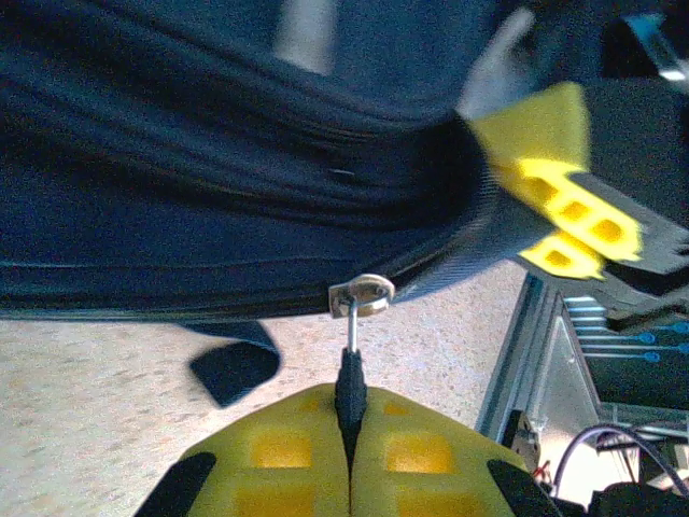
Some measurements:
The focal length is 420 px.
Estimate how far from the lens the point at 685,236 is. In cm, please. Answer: Close to 11.6 centimeters.
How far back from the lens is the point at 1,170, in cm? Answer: Around 13.1 centimeters.
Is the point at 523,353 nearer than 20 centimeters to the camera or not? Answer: no
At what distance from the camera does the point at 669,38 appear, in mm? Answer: I'd say 166 millimeters.
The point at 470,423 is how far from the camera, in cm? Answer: 36.2 centimeters from the camera.
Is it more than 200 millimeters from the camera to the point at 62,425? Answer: no
